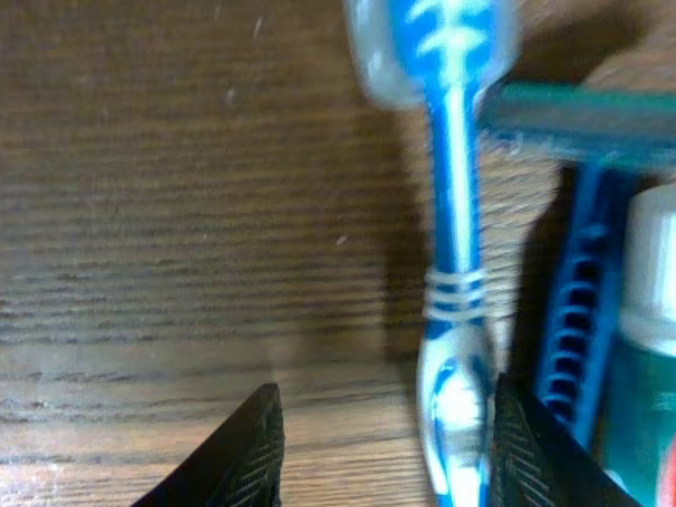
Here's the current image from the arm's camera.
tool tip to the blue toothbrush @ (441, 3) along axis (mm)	5
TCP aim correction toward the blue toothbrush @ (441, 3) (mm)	10 to the right, 70 up
